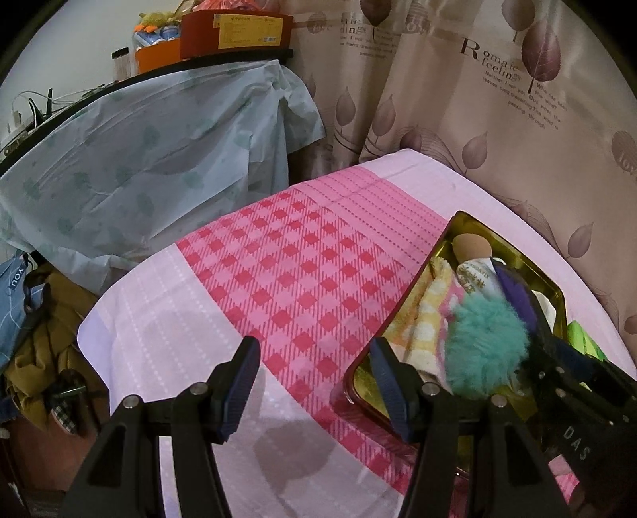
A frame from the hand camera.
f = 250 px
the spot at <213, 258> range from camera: 21.8 centimetres
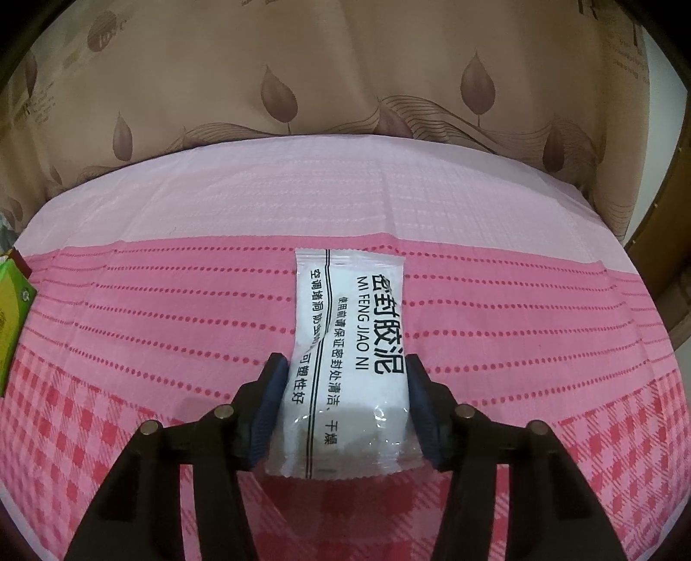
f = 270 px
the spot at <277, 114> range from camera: 28.3 centimetres
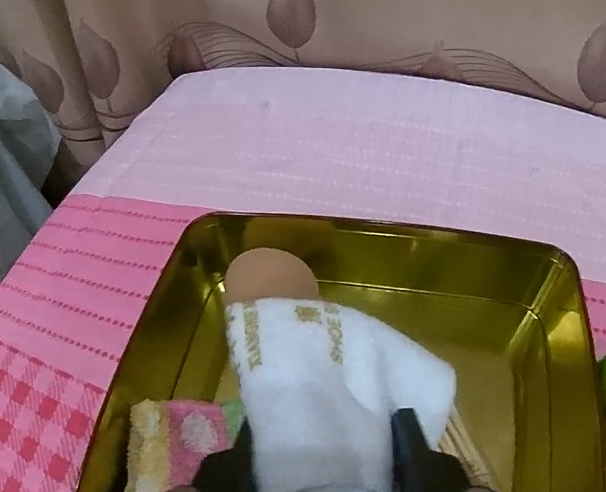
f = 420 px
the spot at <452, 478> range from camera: 7.6 centimetres
